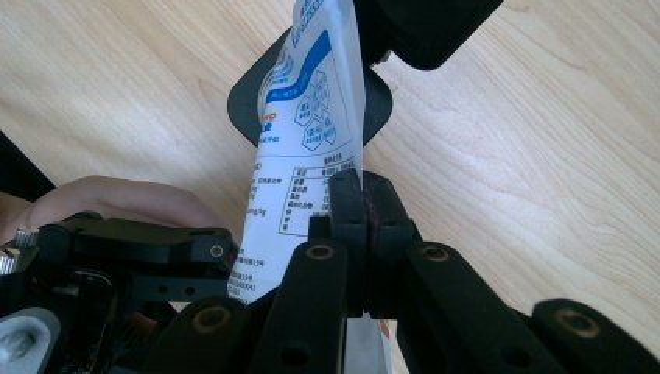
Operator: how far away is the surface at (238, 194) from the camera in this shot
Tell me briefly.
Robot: It's 26.5 centimeters away.
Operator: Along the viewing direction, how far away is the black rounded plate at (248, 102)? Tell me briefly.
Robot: I'd estimate 18.2 centimeters.
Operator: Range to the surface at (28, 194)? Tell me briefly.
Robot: Roughly 27.4 centimeters.
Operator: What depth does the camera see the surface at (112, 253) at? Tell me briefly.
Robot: It's 12.3 centimeters away.
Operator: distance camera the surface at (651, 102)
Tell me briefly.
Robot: The camera is 26.4 centimeters from the surface at (651, 102).
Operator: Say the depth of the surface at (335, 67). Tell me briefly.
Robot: The depth is 10.9 centimeters.
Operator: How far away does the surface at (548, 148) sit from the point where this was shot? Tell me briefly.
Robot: Its depth is about 26.5 centimeters.
